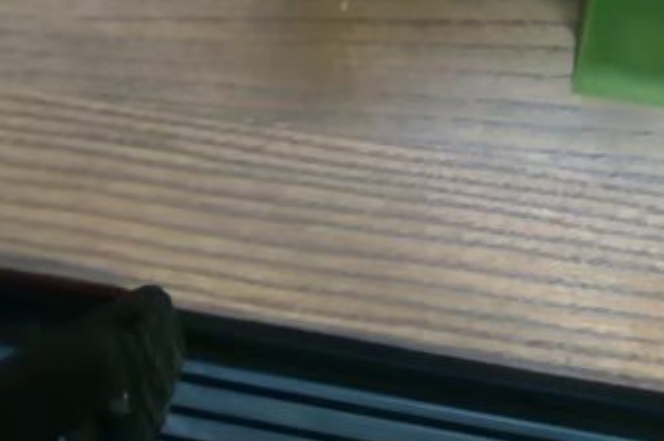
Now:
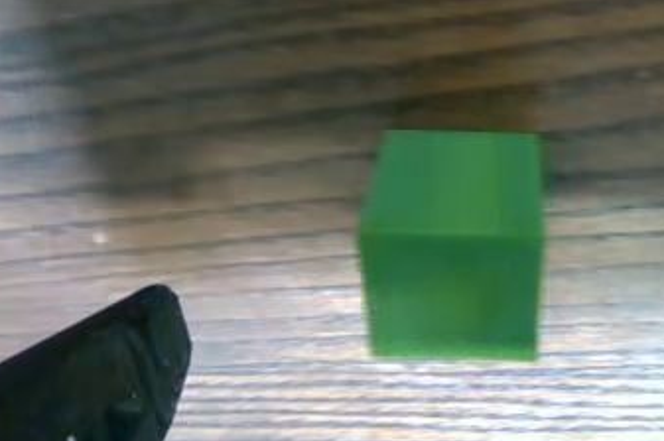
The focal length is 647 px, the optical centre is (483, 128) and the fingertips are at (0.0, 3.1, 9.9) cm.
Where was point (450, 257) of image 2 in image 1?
[659, 7]
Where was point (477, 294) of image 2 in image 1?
out of view
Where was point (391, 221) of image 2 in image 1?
out of view
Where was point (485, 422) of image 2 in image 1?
[602, 223]
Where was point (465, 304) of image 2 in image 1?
[660, 50]
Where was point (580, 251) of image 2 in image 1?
out of view
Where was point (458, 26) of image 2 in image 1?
out of view
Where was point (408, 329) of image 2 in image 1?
[614, 63]
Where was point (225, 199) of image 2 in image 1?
out of view
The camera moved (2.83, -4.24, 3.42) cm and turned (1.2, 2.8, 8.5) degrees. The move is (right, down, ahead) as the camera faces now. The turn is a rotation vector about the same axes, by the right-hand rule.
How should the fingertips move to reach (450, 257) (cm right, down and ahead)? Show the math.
Match in image 1: (659, 7)
Lens distortion: small
With the camera's turn undone = (659, 7) rotated by (-1.2, -2.8, -8.5) degrees = (607, 0)
Shift in y = 0 - 257 = -257 px
Pixels from centre = 0 - 128 = -128 px
Depth = (focal length * move down - pixels from centre * move ahead) / shift = (647 * (-4.24) - (-128) * 3.42) / (-257) = (-2743.28 - (-437.76)) / (-257) = -2305.52 / (-257) = 9.0 cm
Right of the camera = (x - centre x) * depth / focal length = (450 - 483) * 9.0 / 647 = -0.5 cm
Down from the camera = (y - centre y) * depth / focal length = (257 - 128) * 9.0 / 647 = 1.8 cm
From the fingertips = (right, down, depth) - fingertips = (-0.5, 1.8, 9.0) - (0.0, 3.1, 9.9) = (-0.5, -1.3, -0.9) cm
Between the fingers? maybe
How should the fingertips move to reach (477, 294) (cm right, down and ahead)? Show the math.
Match in image 1: out of view, so can't triangulate
Depth by eye: about 9.1 cm
Right of the camera = (x - centre x) * depth / focal length = (477 - 483) * 9.1 / 647 = -0.1 cm
Down from the camera = (y - centre y) * depth / focal length = (294 - 128) * 9.1 / 647 = 2.3 cm
From the fingertips = (right, down, depth) - fingertips = (-0.1, 2.3, 9.1) - (0.0, 3.1, 9.9) = (-0.1, -0.8, -0.8) cm
Between the fingers? maybe
